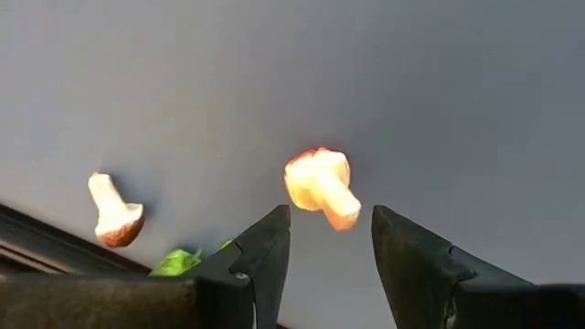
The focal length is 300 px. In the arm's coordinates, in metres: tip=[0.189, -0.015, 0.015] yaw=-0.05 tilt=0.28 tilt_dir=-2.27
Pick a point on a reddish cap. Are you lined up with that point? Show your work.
Reddish cap: pixel (319, 185)
Spot straight below the gripper: (323, 214)
Offset right in the image ≈ -0.002 m
Offset up in the image ≈ 0.007 m
Image right, in the arm's axes = (cos(yaw), sin(yaw)) = (cos(-0.05), sin(-0.05)) = (0.999, -0.050)
Image up, in the arm's axes = (-sin(yaw), cos(yaw)) = (0.050, 0.999)
Move = offset right × image right + offset up × image up = -0.002 × (0.999, -0.050) + 0.007 × (0.050, 0.999) = (-0.002, 0.007) m
Target = tip + move = (0.189, -0.015) + (-0.002, 0.007) = (0.187, -0.008) m
Distance to move = √((-0.002)² + 0.007²) = 0.007 m
Lined up (within 0.02 m)? 0.007 < 0.02, so yes
